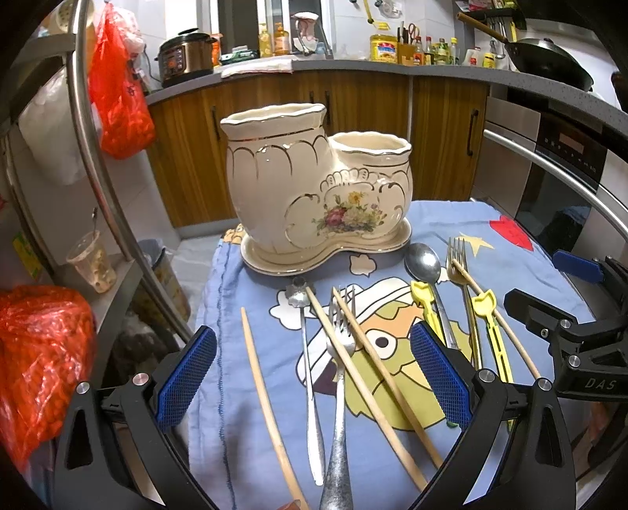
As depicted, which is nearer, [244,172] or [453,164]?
[244,172]

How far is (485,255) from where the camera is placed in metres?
0.242

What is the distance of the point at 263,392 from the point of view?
5.87 inches

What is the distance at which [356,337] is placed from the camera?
0.186 m

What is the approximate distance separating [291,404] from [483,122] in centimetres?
76.6

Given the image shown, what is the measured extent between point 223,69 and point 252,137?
4.870ft

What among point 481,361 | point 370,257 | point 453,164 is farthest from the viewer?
point 453,164

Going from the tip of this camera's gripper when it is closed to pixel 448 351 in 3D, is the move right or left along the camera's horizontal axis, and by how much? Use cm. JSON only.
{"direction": "right", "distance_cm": 5.3}

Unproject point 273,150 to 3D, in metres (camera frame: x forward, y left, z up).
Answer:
(0.153, 0.028, 0.075)

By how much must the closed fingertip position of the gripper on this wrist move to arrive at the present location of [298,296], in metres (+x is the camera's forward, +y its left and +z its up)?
(0.088, 0.015, 0.001)

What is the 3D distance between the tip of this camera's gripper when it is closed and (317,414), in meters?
0.071

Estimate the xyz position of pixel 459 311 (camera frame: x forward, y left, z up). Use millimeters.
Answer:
(194, -135, -48)

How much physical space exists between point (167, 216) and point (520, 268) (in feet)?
4.348

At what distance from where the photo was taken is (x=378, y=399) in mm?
145

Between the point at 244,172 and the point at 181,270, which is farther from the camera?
the point at 181,270

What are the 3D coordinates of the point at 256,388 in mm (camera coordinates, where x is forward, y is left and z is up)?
(152, 41, -92)

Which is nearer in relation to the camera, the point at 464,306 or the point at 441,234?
the point at 464,306

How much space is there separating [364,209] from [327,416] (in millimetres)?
165

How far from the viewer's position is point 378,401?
0.144m

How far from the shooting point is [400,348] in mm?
174

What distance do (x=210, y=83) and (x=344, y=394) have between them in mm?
1041

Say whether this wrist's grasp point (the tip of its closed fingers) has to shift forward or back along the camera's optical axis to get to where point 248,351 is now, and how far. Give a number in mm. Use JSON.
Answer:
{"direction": "forward", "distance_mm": 44}

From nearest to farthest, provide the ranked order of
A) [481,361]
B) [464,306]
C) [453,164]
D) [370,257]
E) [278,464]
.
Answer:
1. [278,464]
2. [481,361]
3. [464,306]
4. [370,257]
5. [453,164]

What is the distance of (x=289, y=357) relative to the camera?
0.174 m

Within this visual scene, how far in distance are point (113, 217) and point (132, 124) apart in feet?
1.754

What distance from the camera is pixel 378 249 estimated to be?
0.232m

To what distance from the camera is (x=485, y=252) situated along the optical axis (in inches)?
9.68
